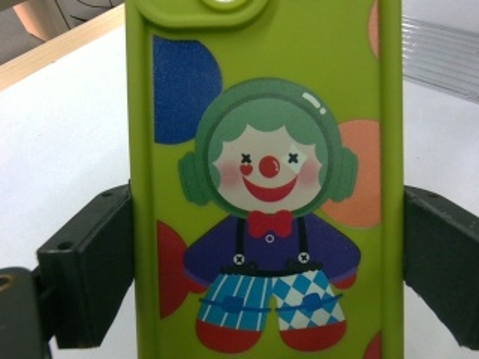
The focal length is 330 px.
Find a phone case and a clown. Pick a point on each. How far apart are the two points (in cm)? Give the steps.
Phone case: at (265, 77), depth ~ 8.0 cm
Clown: at (270, 163), depth ~ 8.1 cm
Offset in the image plane ~ 2.1 cm
Depth offset = 8.1 - 8.0 = 0.1 cm
Total distance = sqrt(offset in the image plane**2 + depth offset**2) = sqrt(2.1**2 + 0.1**2) = 2.1 cm
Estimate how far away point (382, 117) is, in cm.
8.1
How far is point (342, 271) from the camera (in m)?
0.084
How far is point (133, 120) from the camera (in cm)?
8.1
